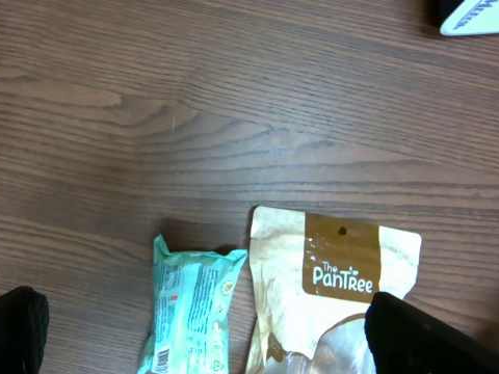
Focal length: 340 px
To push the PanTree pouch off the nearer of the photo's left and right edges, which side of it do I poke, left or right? left
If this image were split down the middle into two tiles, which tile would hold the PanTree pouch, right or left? right
